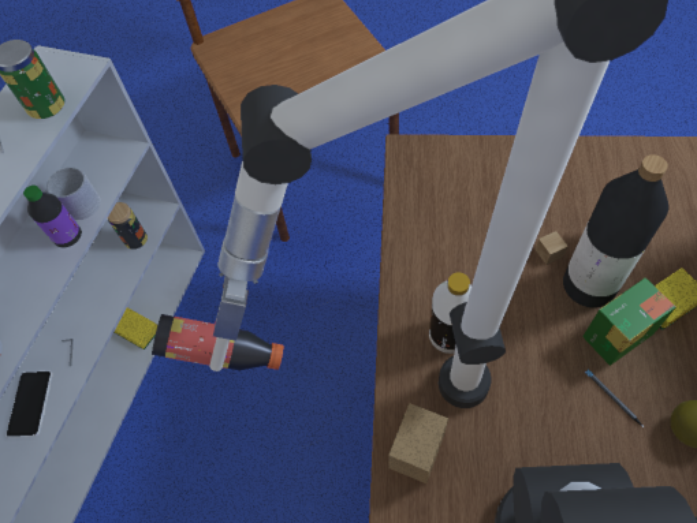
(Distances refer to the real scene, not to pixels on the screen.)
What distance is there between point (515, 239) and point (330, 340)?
119.3 cm

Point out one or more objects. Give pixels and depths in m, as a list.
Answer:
- box (417, 443): 0.860 m
- ball (696, 423): 0.860 m
- bottle (201, 344): 0.720 m

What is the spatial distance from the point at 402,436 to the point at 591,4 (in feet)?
2.11

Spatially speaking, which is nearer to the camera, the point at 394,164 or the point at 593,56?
the point at 593,56

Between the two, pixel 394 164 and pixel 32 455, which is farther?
pixel 32 455

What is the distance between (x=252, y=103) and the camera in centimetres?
55.1

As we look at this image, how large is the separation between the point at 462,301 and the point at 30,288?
2.970 feet

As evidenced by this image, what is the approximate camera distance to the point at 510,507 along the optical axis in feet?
2.78

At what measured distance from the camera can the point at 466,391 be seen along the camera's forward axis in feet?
3.06

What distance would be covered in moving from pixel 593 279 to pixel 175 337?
620 mm

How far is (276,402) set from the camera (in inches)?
65.14

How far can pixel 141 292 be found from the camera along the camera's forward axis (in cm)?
183.9

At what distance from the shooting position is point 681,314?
984 mm

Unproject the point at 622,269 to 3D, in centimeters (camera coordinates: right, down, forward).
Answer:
(40.1, 1.2, 92.1)

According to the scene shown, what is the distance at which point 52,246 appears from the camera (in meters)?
1.35

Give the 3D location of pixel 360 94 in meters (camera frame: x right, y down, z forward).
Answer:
(0.009, -0.125, 0.476)

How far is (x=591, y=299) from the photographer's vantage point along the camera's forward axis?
3.301 ft
